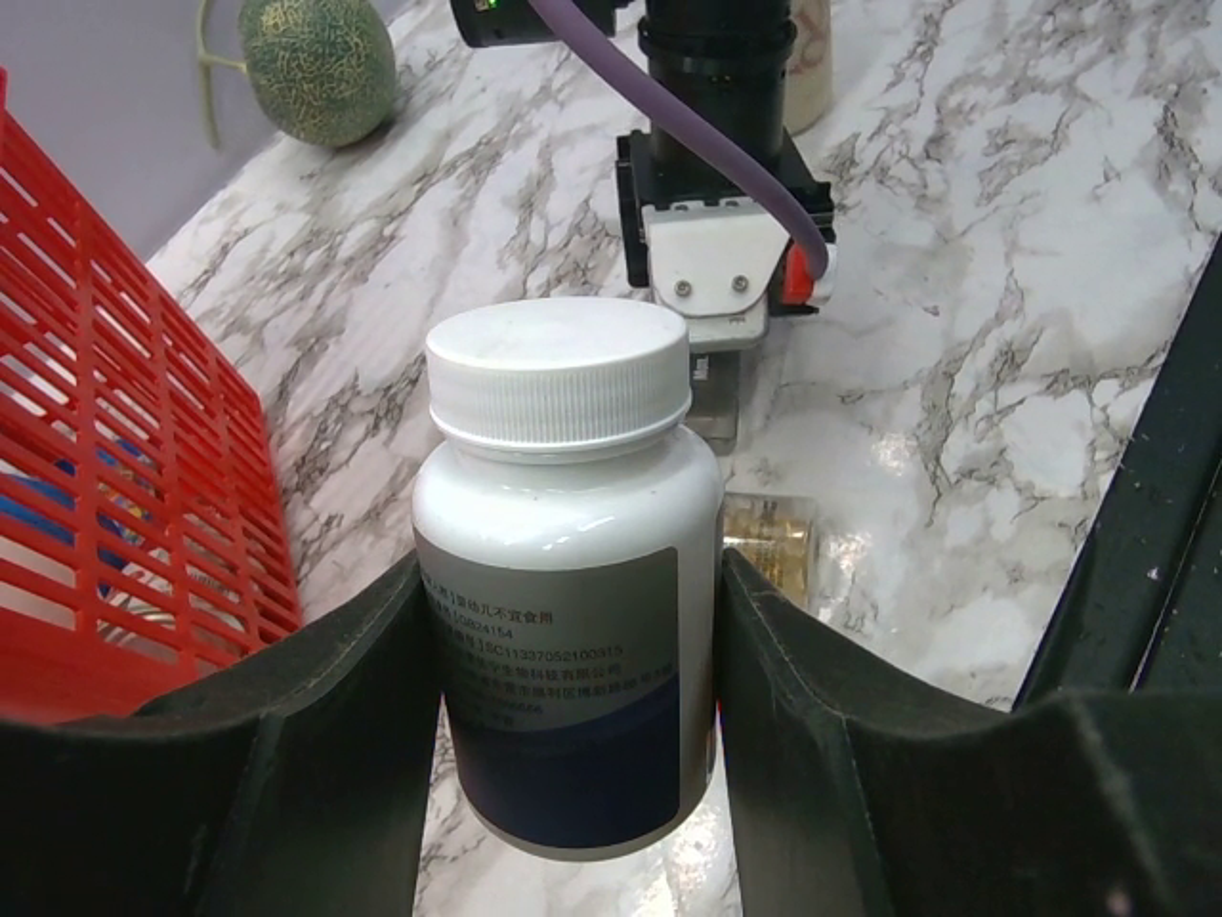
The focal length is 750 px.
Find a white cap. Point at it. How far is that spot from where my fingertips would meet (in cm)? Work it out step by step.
Where the fingertips would meet: at (584, 562), depth ≈ 14.9 cm
White cap: at (558, 383), depth ≈ 9.3 cm
Ahead = object depth - fingertip depth = 9.3 - 14.9 = -5.6 cm
Right of the fingertips ≈ -0.1 cm
Down from the fingertips ≈ -2.9 cm
Total distance = √(ahead² + right² + down²) = √((-5.6)² + (-0.1)² + (-2.9)²) = 6.3 cm
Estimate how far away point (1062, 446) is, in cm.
34.9
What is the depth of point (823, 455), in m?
0.379
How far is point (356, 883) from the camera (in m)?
0.091
